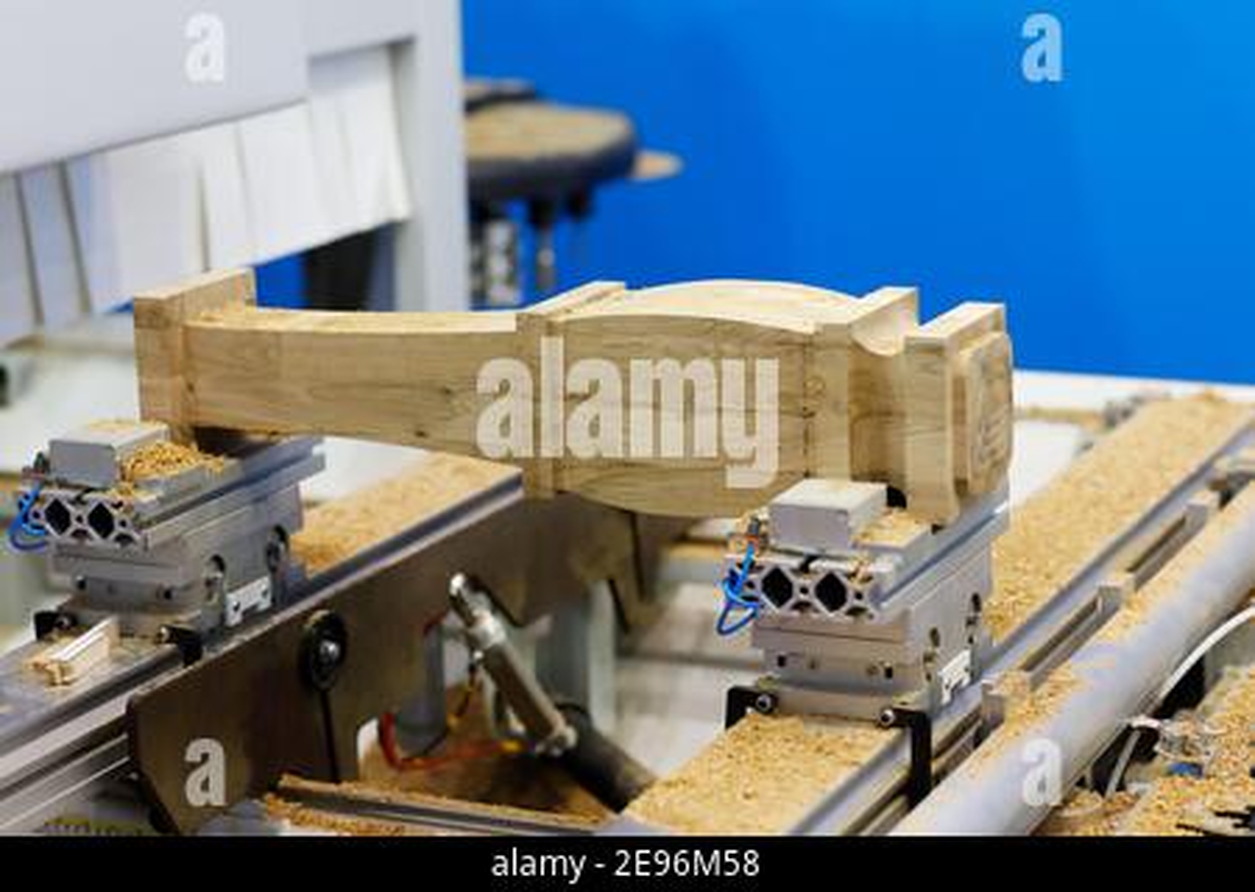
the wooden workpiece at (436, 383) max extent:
0.7 m
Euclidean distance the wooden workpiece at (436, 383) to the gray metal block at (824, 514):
0.4 m
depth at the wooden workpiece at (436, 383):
2.9 m
